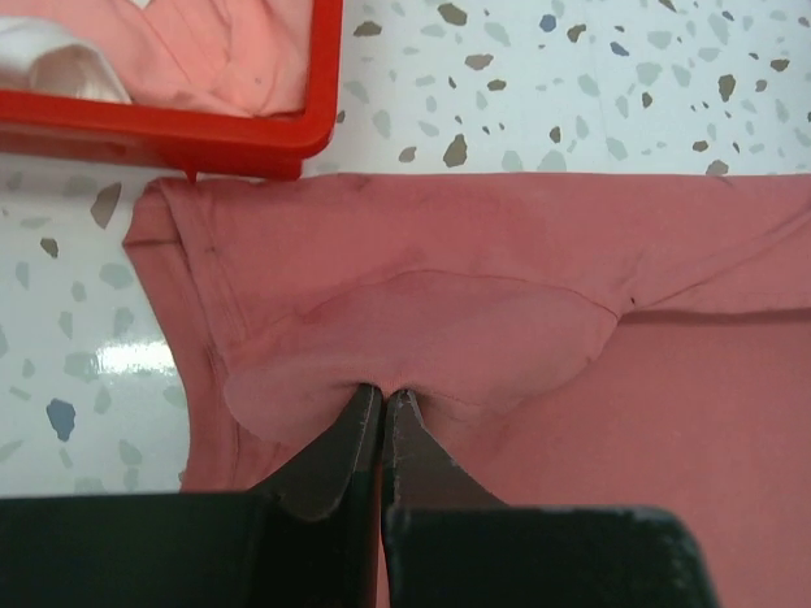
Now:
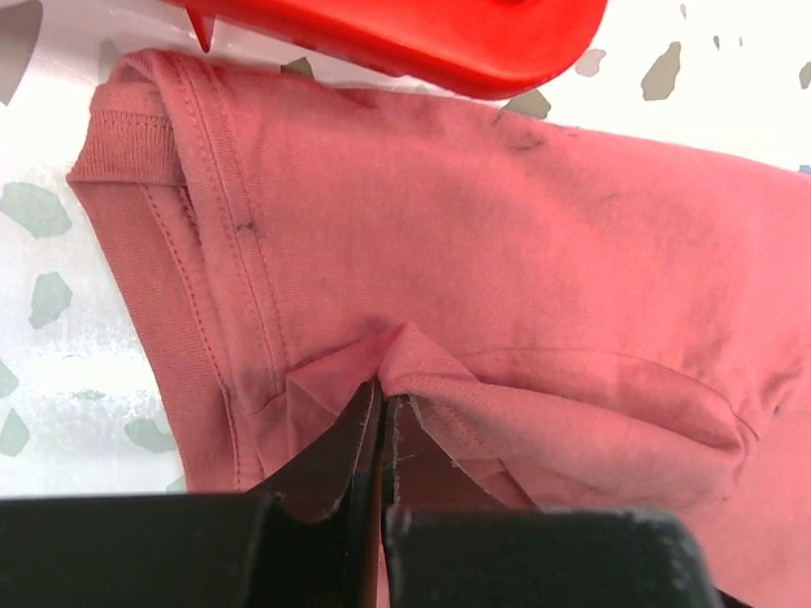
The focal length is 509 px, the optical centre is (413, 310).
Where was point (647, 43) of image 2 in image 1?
[441, 138]
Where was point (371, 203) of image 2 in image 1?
[287, 242]
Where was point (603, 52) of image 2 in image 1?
[415, 148]
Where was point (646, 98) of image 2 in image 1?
[449, 165]
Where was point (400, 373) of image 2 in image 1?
[309, 319]
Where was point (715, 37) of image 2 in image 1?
[484, 127]
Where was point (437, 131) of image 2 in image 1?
[319, 201]
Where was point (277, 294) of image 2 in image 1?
[241, 296]
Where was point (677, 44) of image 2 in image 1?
[461, 135]
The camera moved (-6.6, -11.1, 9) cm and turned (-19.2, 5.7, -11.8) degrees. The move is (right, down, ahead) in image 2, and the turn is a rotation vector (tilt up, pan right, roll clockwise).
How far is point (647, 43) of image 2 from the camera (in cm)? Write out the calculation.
In image 1: (441, 138)
Lens distortion: small
Corrected for the turn = (441, 138) rotated by (19.2, -5.7, 11.8) degrees = (452, -77)
Parallax in x = 452 - 647 = -195 px
Pixels from centre = 452 - 413 = 39 px
Depth = (focal length * move right - pixels from centre * move ahead) / parallax = (509 * (-6.6) - 39 * 9) / (-195) = (-3359.4 - 351) / (-195) = -3710.4 / (-195) = 19.0 cm
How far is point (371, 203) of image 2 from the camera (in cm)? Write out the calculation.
In image 1: (287, 242)
Lens distortion: small
Corrected for the turn = (287, 242) rotated by (19.2, -5.7, 11.8) degrees = (251, 13)
Parallax in y = 13 - 203 = -190 px
Pixels from centre = 13 - 310 = -297 px
Depth = (focal length * move down - pixels from centre * move ahead) / parallax = (509 * (-11.1) - (-297) * 9) / (-190) = (-5649.9 - (-2673)) / (-190) = -2976.9 / (-190) = 15.7 cm
